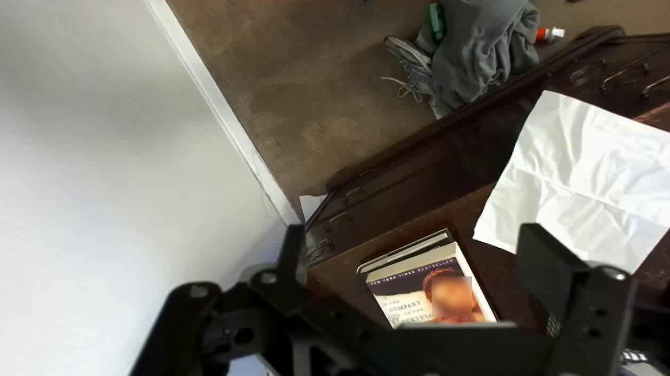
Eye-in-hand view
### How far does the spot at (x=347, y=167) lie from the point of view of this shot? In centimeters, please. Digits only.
133.4

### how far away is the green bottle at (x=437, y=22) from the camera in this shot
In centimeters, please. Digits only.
110.4

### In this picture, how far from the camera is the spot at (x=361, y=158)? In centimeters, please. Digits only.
132.5

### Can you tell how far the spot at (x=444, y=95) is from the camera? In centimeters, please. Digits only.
112.4

